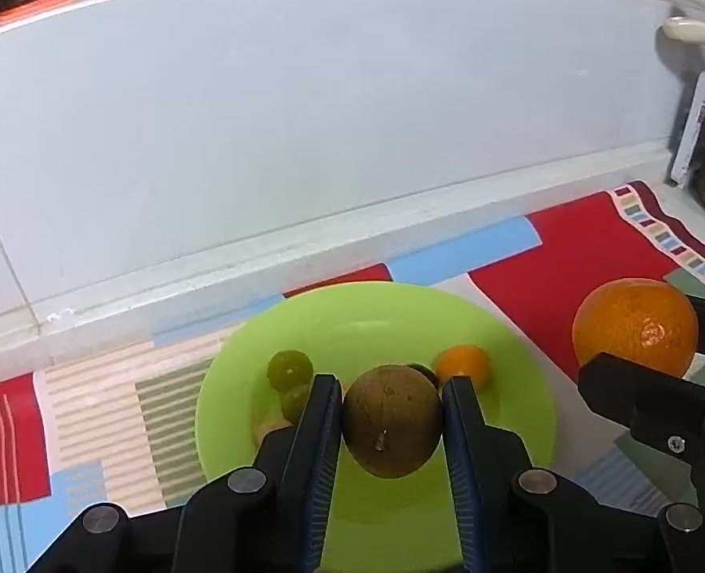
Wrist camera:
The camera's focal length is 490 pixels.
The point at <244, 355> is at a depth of 322 millimeters.
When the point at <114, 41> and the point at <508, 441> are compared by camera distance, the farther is the point at <114, 41>.
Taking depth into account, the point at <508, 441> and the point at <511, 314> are 293 millimeters apart.
